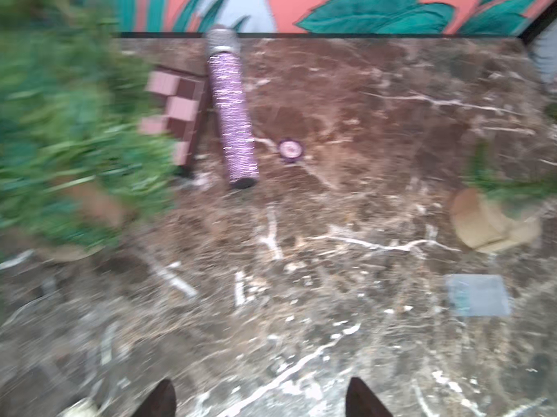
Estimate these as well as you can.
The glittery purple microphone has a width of 42 mm.
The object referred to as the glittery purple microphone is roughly 232 mm long.
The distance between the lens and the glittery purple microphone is 394 mm.
